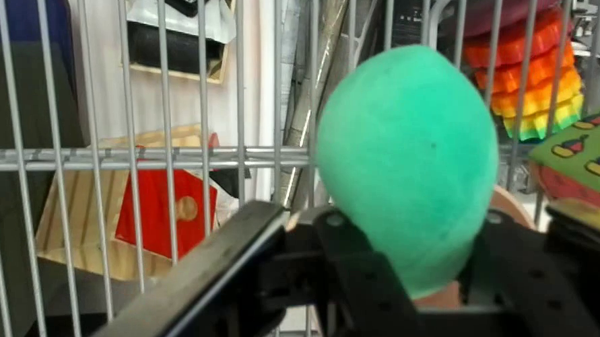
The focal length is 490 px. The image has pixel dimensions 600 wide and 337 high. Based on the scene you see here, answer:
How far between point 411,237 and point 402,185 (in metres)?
0.01

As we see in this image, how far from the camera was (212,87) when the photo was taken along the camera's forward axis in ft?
2.17

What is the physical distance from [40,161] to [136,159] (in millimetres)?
58

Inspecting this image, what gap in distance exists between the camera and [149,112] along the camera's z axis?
677 millimetres

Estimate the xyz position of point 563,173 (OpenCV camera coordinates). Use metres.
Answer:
(0.135, 0.002, 0.252)

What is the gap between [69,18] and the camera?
0.60 m

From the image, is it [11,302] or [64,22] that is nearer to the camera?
[11,302]

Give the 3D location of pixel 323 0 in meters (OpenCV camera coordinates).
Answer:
(0.039, -0.277, 0.802)

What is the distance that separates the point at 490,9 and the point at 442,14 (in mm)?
83

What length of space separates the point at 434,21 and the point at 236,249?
674mm

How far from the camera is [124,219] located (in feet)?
1.58

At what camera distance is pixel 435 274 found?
13.7 cm

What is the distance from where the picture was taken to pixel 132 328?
0.09m

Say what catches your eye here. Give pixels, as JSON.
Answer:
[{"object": "green toy", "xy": [408, 156]}]

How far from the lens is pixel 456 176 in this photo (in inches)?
5.03

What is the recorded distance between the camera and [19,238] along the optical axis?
1.587 ft

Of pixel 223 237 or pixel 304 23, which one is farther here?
pixel 304 23

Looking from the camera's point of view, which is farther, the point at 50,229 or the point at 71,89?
the point at 71,89
